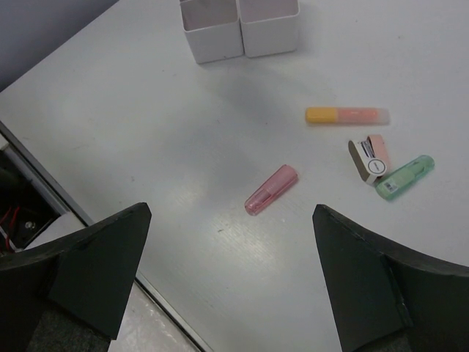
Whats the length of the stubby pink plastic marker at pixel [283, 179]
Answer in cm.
8.4cm
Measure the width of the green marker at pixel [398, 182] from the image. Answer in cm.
2.5cm
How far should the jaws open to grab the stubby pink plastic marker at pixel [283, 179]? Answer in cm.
2.5cm
